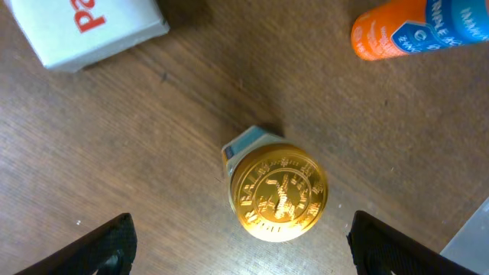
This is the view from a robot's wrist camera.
- In 'from the camera, the gold-lidded jar near (279, 182) is on the ___ of the small orange bottle near (409, 27)', which option is correct, left or right?
- Left
- If something is placed just right of the gold-lidded jar near (279, 182) in the picture, is it on the side of the gold-lidded jar near (279, 182) that faces the small orange bottle near (409, 27)?
- Yes
- Reading the image line by line, starting at the top like a page of text, which of the gold-lidded jar near (279, 182) or the small orange bottle near (409, 27) comes later?
- The gold-lidded jar
